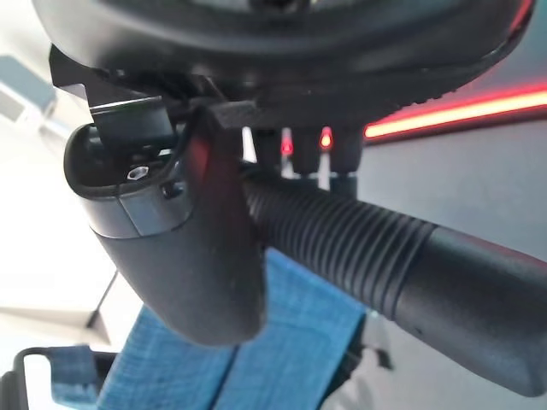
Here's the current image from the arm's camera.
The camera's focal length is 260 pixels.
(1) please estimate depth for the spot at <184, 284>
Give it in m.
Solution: 0.064
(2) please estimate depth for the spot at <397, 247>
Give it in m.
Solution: 0.067
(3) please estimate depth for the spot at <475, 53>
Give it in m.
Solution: 0.048
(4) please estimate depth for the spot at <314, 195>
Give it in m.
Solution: 0.087
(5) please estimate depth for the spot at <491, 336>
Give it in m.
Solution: 0.054
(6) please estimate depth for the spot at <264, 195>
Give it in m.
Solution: 0.098
